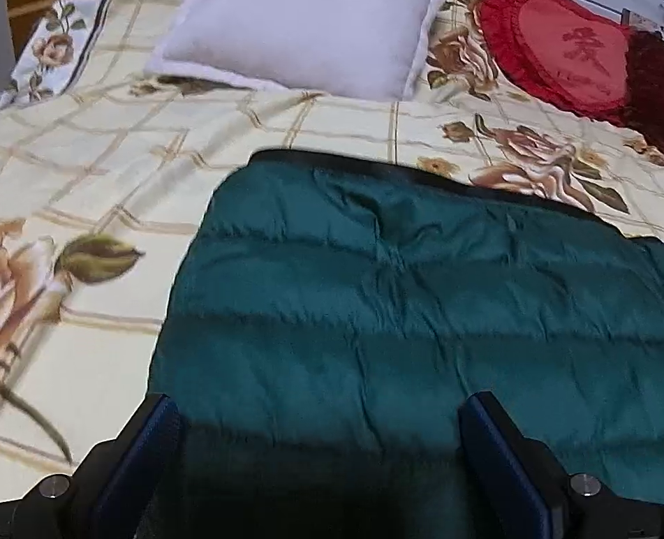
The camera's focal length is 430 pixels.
Which is at a greater distance from the camera, the white pillow near [315, 10] or the floral bedspread near [42, 178]?
Answer: the white pillow
how far away is the white pillow near [315, 10] from the floral bedspread near [42, 178]
I need it in centimetres.
Answer: 42.7 cm
Need depth of the spot at [253, 58] from the camera. I need it in centimetres.
Answer: 54.6 cm
From the camera, how far is the red heart cushion near [559, 45] in centimetres?
Answer: 75.6 cm
Does the spot at [467, 241] or the spot at [497, 444] sit farther from the camera?
Answer: the spot at [467, 241]
